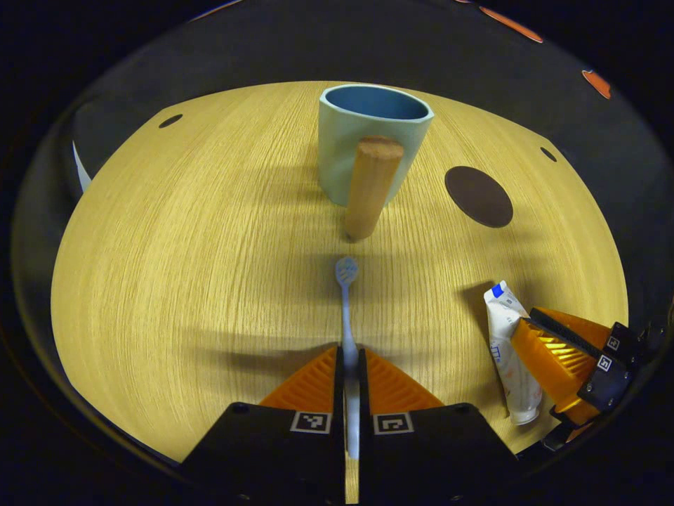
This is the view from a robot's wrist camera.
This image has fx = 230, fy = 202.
Input: Which object, pixel (423, 165) or pixel (222, 105), has more distance to the camera?
Output: Pixel (222, 105)
Input: Report the depth value at pixel (514, 261).
Output: 18.8 centimeters
Input: Compute the depth of pixel (243, 125) in camera coordinates.
Output: 26.5 centimeters
Input: I'd like to know the distance between pixel (277, 160) and pixel (243, 125).
Output: 12.9 centimeters
Input: In this photo, does pixel (375, 310) lie less than 24 centimeters from the point the shot was taken from? (Y/N)
Output: Y
Input: For this image, determine the depth of pixel (169, 325).
Output: 14.9 centimeters
